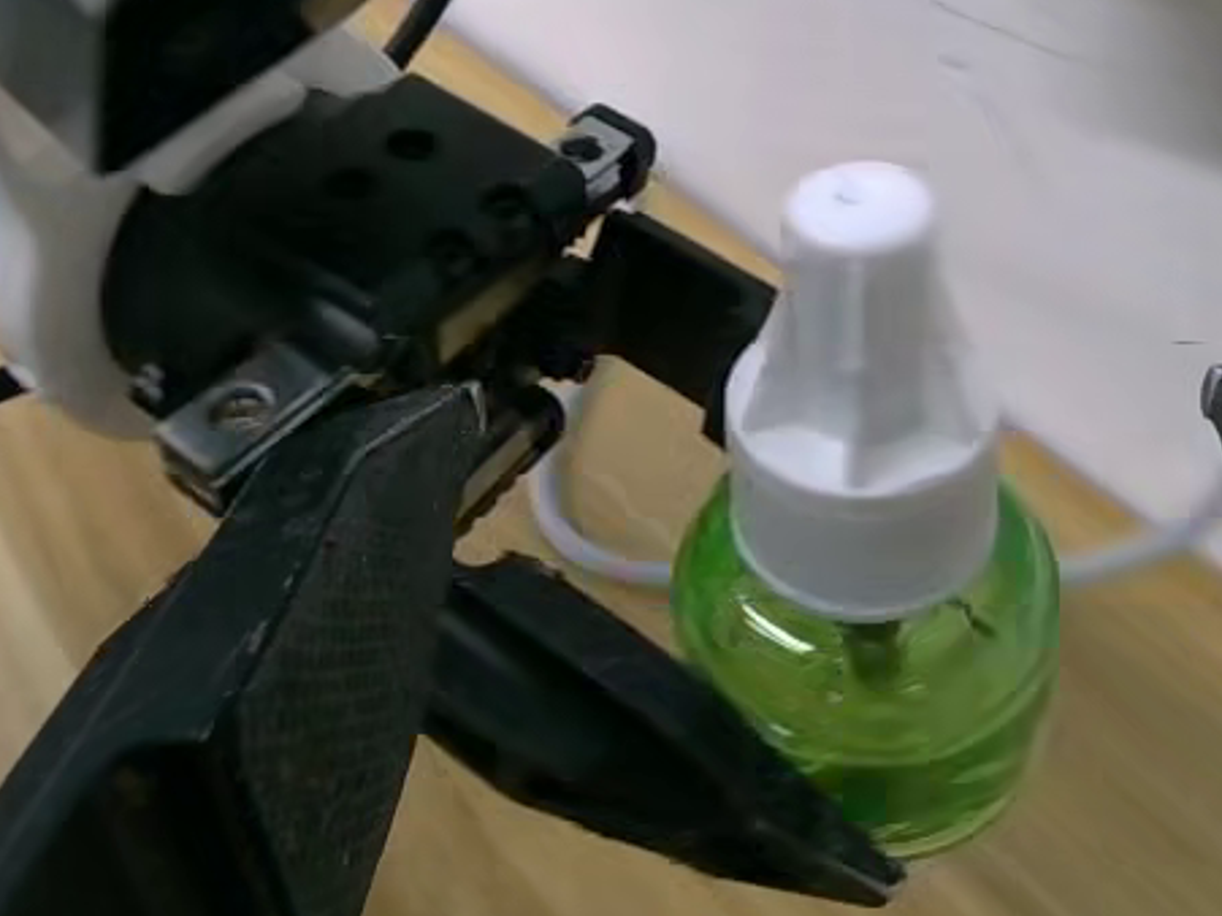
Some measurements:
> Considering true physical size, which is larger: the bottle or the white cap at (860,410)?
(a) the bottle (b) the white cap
(a) the bottle
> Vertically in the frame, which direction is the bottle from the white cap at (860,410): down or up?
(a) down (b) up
(a) down
